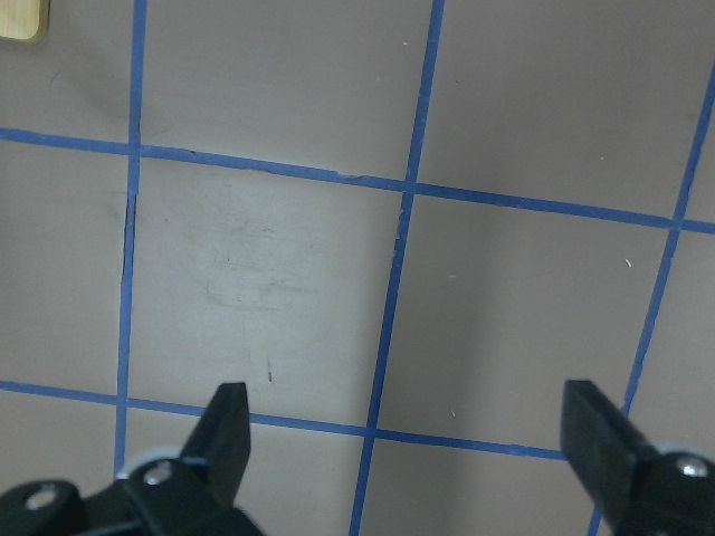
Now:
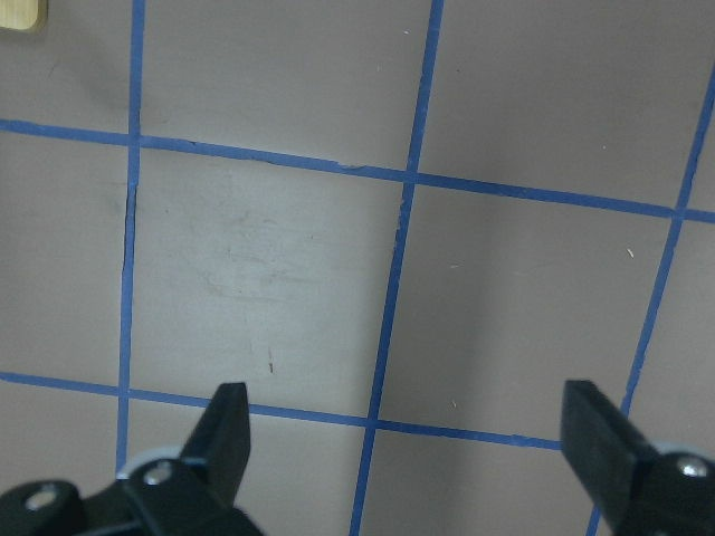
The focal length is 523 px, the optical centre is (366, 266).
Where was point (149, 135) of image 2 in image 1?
[149, 145]
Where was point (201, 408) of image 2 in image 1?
[200, 417]
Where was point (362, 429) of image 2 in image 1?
[361, 438]
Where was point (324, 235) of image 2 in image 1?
[323, 244]
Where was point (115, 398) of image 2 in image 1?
[113, 407]
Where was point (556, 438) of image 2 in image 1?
[556, 446]
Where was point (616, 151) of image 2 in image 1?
[613, 161]
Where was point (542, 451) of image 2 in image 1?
[541, 461]
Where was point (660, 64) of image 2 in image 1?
[657, 75]
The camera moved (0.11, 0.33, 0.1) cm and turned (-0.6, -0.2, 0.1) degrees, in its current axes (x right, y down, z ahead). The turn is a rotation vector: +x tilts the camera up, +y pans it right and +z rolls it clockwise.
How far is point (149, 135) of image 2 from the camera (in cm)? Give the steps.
Same point in image 1: (149, 145)
Lens distortion: small
Corrected for the turn = (149, 145) rotated by (0.6, 0.2, -0.1) degrees = (150, 140)
Shift in y = 140 - 135 = 5 px, too small to triangulate
Estimated depth ≈ 44.6 cm
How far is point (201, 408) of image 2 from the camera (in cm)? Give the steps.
Same point in image 1: (200, 417)
Lens distortion: small
Corrected for the turn = (200, 417) rotated by (0.6, 0.2, -0.1) degrees = (203, 411)
Shift in y = 411 - 408 = 3 px, too small to triangulate
Estimated depth ≈ 50.2 cm
